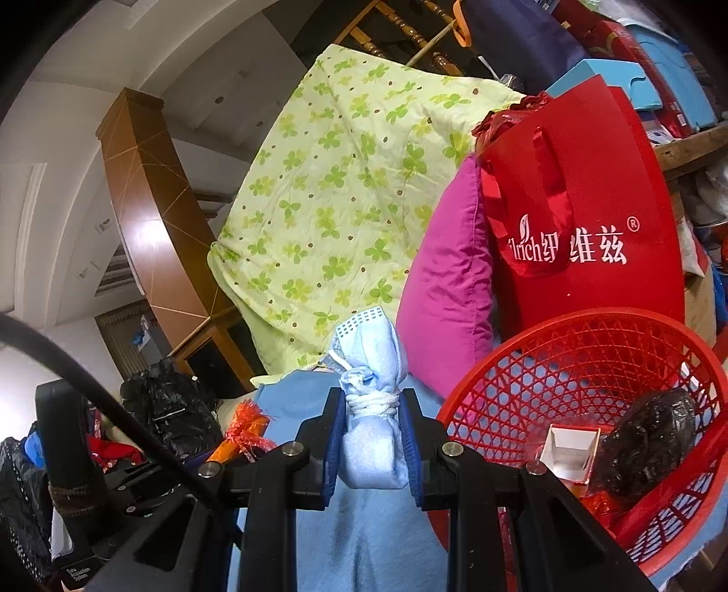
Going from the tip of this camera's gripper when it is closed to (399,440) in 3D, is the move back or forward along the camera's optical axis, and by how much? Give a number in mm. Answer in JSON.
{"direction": "back", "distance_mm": 23}

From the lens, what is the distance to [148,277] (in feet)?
3.667

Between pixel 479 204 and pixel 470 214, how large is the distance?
2.2 cm

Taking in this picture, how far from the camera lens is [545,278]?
11.83 inches

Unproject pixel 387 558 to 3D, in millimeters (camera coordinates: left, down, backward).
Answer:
(-21, 259, -226)

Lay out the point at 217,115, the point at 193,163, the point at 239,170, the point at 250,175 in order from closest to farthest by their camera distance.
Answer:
the point at 250,175 < the point at 217,115 < the point at 193,163 < the point at 239,170

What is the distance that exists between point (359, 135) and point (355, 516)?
3.404 ft

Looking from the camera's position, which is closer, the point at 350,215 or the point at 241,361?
the point at 350,215

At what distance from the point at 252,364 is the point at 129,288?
435.6 cm

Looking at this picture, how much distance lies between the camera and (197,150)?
2113mm

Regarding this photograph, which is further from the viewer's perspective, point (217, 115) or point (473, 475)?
point (217, 115)

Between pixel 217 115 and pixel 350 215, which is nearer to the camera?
pixel 350 215

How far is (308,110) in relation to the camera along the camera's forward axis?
3.312 ft

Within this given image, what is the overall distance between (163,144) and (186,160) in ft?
4.309

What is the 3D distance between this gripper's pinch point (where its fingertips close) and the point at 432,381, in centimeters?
31.6

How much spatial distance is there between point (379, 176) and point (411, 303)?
1.823ft

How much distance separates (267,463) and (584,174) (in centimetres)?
31.5

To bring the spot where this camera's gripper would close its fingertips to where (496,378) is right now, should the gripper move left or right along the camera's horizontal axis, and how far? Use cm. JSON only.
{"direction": "right", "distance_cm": 11.7}

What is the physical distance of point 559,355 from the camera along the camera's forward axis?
0.229m

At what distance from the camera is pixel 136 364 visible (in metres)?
3.385

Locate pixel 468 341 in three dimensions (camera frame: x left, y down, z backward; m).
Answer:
(-0.141, 0.028, -0.378)

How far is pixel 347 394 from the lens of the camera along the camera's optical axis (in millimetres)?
118

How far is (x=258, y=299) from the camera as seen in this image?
1162 millimetres

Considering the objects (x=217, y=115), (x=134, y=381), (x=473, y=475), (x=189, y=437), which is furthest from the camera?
(x=217, y=115)

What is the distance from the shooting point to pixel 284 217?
114.3cm

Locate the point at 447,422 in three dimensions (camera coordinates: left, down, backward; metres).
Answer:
(-0.062, 0.080, -0.208)

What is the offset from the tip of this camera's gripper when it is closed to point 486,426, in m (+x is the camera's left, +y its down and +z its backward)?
(-0.111, 0.064, -0.111)
